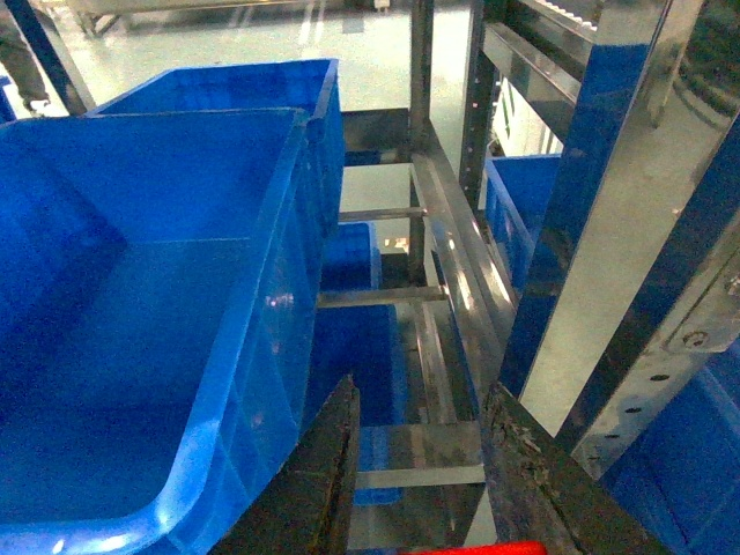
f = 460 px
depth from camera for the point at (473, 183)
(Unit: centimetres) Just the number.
97.8
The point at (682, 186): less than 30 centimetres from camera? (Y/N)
Y
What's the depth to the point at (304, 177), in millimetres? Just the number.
433
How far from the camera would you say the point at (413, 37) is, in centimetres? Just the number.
82.5
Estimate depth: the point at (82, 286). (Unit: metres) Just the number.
0.528
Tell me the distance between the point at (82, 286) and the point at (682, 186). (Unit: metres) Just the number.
0.578
